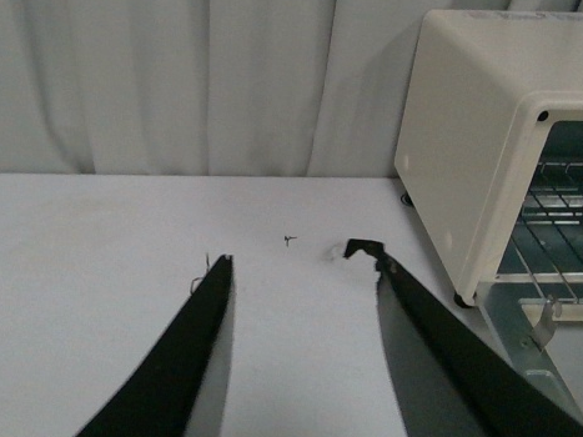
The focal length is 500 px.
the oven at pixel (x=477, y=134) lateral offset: 6 inches right
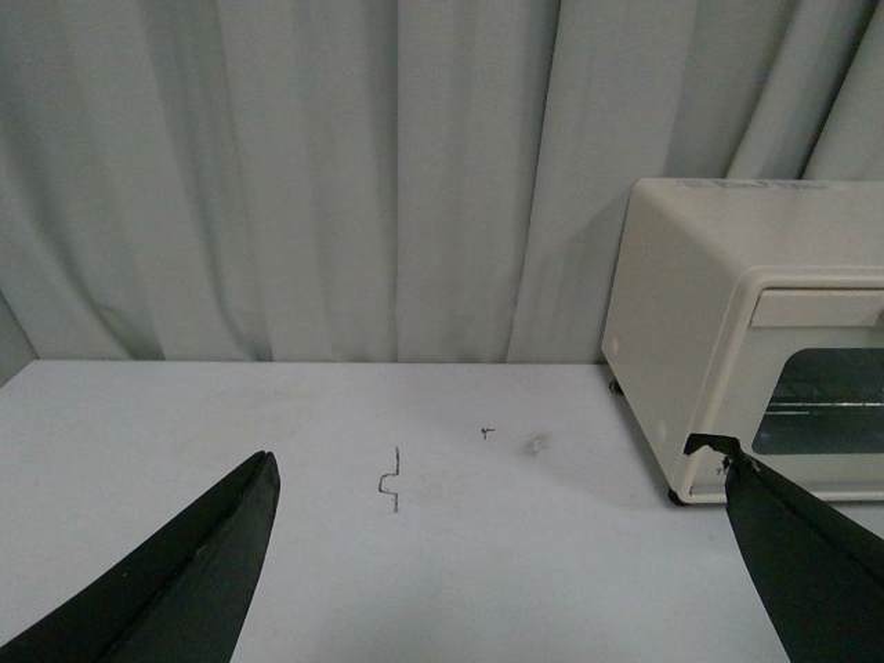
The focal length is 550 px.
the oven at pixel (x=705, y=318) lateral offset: 6 inches right
